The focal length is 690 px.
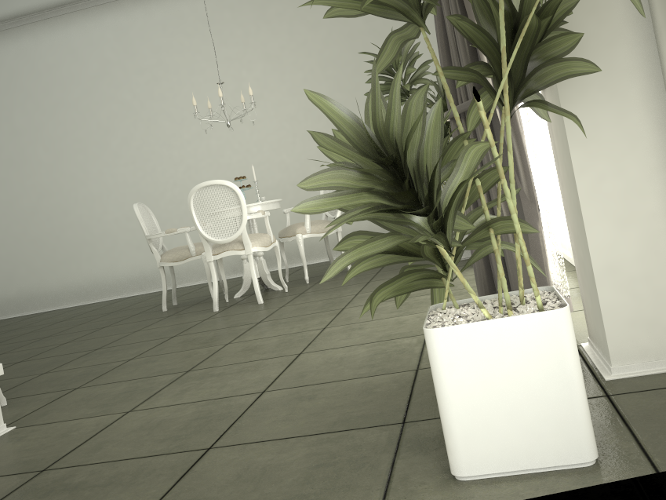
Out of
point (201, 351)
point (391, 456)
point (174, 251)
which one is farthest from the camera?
point (174, 251)

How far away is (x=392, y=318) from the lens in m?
3.85

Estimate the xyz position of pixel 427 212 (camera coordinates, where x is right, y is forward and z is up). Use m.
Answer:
(0.21, 1.52, 0.08)

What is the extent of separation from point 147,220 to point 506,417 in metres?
5.70

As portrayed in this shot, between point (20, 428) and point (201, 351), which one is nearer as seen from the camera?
point (20, 428)

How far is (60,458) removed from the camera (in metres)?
2.43

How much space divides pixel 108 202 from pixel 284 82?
2883 millimetres

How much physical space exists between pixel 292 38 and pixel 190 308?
13.2 ft

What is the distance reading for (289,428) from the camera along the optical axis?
7.38ft

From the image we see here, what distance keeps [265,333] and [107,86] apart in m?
6.24

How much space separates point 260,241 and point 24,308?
540cm

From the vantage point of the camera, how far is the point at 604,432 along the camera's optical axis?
1.72 metres

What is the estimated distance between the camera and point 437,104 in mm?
1580

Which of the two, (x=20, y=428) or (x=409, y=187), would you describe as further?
(x=20, y=428)

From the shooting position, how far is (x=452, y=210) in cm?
158

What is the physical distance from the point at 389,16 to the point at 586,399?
3.79 feet

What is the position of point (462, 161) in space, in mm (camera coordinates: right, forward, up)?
(306, 1625, 210)

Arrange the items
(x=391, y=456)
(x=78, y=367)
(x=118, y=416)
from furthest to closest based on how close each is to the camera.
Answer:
(x=78, y=367) > (x=118, y=416) > (x=391, y=456)

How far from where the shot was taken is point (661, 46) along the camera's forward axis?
77.3 inches

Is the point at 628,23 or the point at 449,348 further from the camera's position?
the point at 628,23

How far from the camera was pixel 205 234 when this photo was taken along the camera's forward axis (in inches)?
225

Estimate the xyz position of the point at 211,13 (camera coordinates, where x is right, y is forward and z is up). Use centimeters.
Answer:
(-158, 880, 306)

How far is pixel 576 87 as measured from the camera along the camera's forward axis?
206 centimetres
